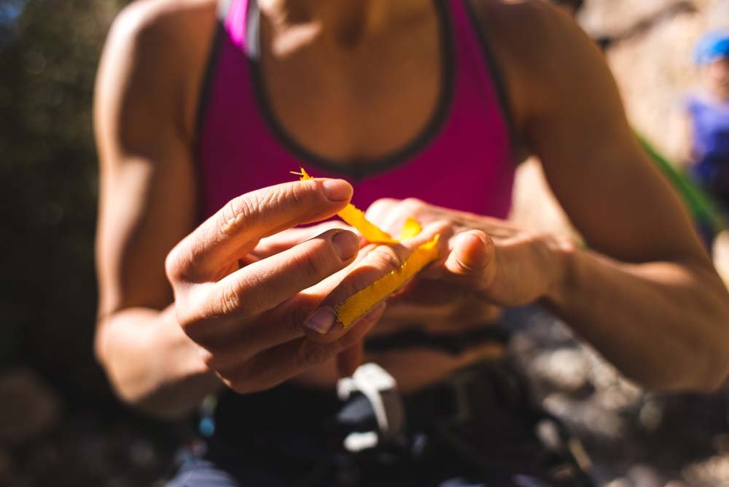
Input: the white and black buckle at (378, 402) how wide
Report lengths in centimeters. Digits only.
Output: 3.8
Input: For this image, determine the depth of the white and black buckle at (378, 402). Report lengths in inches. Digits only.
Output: 26.2
